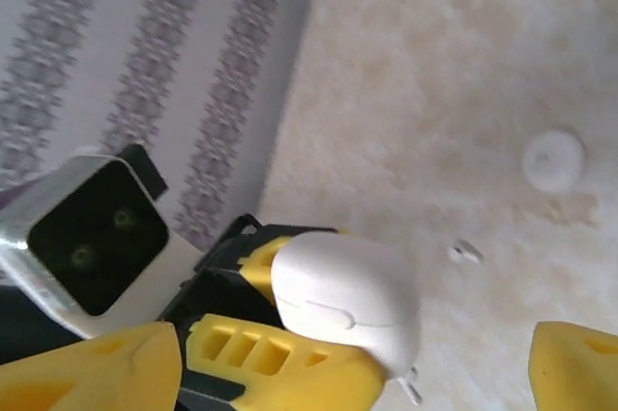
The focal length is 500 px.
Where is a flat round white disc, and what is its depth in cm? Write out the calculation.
Location: (554, 159)
Endpoints: (554, 129), (554, 192)
Apparent size = 192 - 129 = 63 px
Actual size ≈ 5.1 cm
Distance = focal length × actual size / apparent size = 500 × 5.1 / 63 = 40.5 cm
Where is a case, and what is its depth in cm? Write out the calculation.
Location: (346, 295)
Endpoints: (275, 257), (421, 327)
Apparent size = √((421 - 275)² + (327 - 257)²) = 162 px
Actual size ≈ 4.6 cm
Distance = focal length × actual size / apparent size = 500 × 4.6 / 162 = 14.2 cm
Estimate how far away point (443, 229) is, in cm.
48.0
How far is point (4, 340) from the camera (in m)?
0.21
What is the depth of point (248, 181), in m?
0.85
